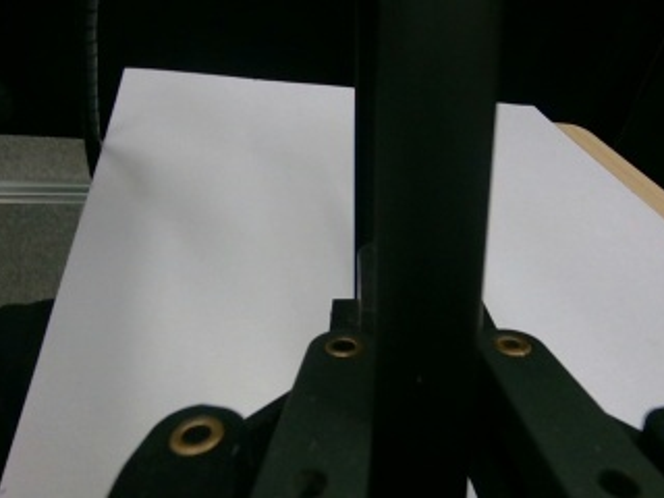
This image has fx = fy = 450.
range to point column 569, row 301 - 30.1 cm
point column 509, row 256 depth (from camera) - 33.0 cm
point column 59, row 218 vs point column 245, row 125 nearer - point column 245, row 125
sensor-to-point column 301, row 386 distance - 6.4 cm
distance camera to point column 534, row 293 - 30.3 cm
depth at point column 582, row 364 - 26.1 cm
